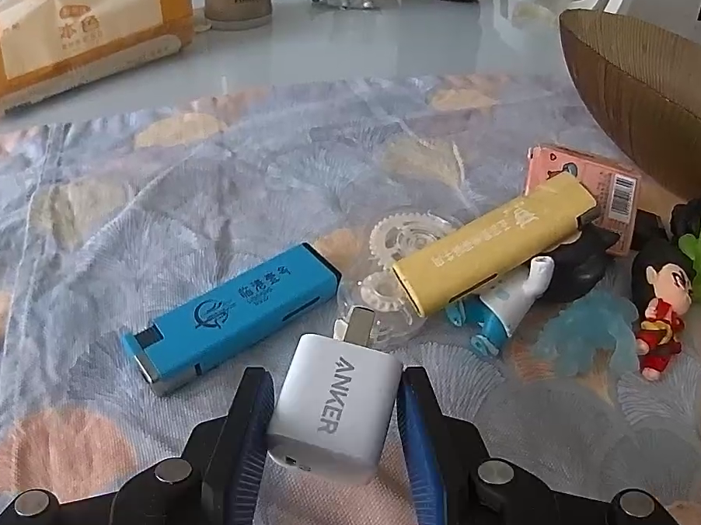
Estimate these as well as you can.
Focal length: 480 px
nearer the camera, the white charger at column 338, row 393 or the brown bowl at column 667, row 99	The white charger.
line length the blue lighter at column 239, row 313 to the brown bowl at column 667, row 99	21.9 cm.
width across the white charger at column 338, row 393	2.6 cm.
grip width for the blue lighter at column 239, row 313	2.4 cm.
